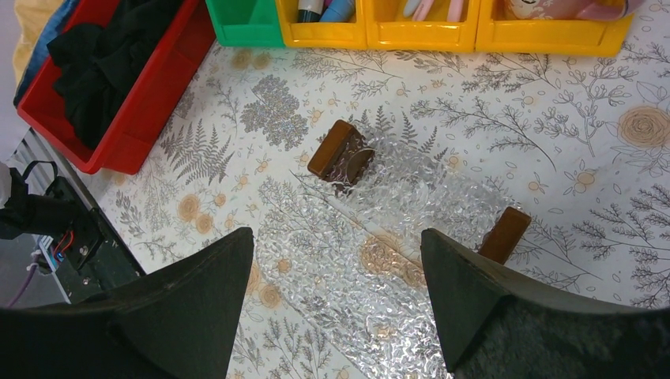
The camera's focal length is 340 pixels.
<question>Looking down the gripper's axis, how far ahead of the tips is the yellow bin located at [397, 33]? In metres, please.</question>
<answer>Approximately 0.300 metres</answer>
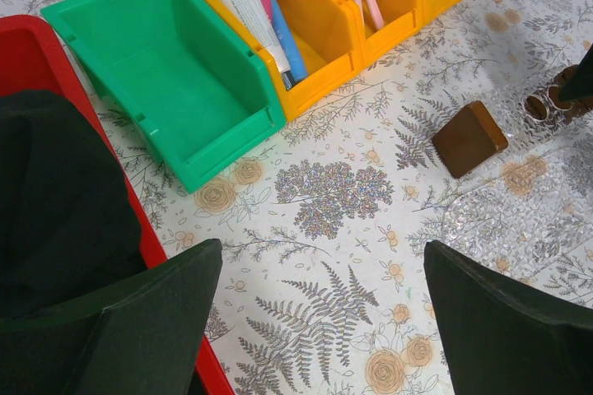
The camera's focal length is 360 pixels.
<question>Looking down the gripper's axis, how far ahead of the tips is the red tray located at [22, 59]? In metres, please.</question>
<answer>Approximately 0.198 metres</answer>
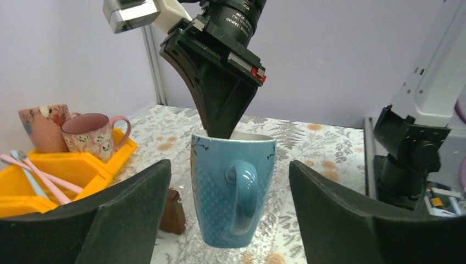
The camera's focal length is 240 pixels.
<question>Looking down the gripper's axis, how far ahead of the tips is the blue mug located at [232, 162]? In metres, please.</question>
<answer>Approximately 0.024 metres</answer>
